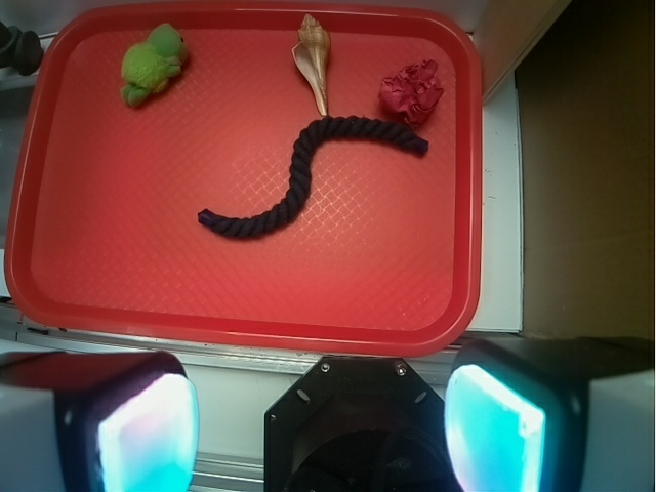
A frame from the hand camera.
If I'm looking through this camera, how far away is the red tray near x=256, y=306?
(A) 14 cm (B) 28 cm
B
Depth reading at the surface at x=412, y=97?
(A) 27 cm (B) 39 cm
A
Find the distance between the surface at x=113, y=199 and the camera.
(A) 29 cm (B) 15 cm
A
